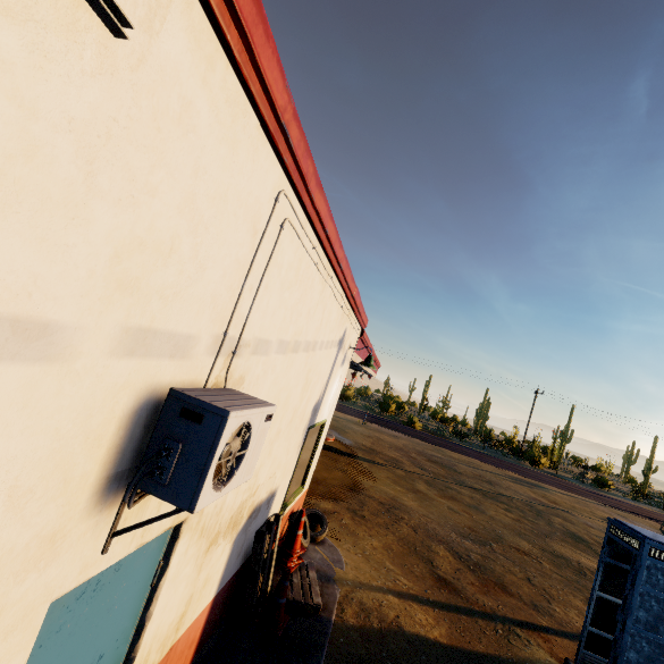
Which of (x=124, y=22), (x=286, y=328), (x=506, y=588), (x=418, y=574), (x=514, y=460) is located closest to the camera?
(x=124, y=22)

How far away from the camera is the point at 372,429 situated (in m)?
26.8

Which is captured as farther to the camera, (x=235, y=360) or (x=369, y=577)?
(x=369, y=577)

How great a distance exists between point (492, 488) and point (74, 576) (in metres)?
21.9

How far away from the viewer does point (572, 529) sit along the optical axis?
1604 cm

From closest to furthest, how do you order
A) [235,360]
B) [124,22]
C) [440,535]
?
1. [124,22]
2. [235,360]
3. [440,535]

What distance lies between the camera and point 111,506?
190 centimetres

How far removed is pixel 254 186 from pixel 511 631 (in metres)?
8.98

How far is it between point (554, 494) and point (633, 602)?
22.3m

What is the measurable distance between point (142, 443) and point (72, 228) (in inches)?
47.6

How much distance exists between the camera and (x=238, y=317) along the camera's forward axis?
2580 mm

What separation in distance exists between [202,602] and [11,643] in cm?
269

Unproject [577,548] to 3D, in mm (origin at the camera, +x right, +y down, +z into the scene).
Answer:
(9397, 8299, 13791)

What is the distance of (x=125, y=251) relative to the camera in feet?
4.82

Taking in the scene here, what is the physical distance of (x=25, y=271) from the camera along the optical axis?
44.8 inches

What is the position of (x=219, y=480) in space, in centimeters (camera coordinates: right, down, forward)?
(-67, 89, 220)

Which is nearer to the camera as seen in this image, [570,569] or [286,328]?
[286,328]

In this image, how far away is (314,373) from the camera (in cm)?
553

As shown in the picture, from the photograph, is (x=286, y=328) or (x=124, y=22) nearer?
(x=124, y=22)

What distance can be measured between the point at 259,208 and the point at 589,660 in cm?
904

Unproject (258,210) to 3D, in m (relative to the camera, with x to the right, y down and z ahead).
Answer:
(-0.48, -0.79, 2.37)

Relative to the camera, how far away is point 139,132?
136cm

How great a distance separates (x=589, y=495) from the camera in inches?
1125
